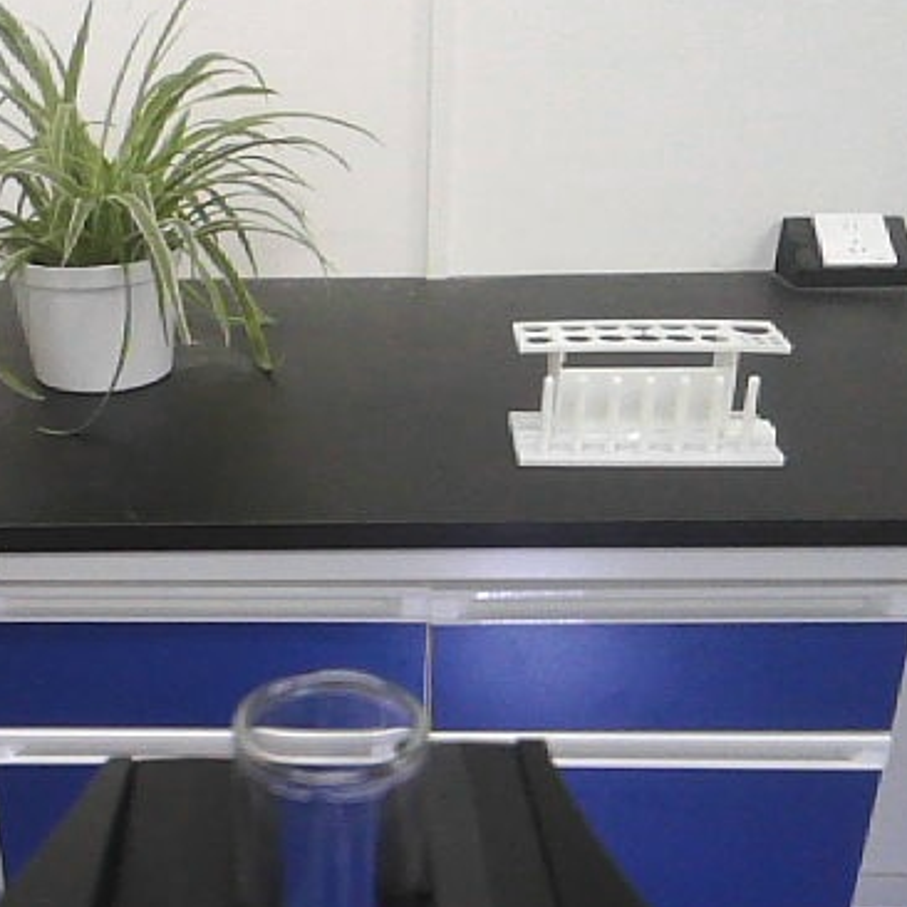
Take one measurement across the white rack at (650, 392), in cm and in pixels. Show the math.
True size ~ 12.0 cm
Endpoints: (650, 320), (650, 464)
Size in the image = 464 - 320 = 144 px
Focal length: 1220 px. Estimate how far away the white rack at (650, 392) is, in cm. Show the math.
Depth = focal length * true size / size in the image = 1220 * 12.0 / 144 = 101.7 cm
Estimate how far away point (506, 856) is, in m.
0.096
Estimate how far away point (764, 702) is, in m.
1.015
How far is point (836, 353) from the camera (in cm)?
125.3
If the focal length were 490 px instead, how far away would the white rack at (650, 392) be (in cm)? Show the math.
Depth = focal length * true size / size in the image = 490 * 12.0 / 144 = 40.8 cm
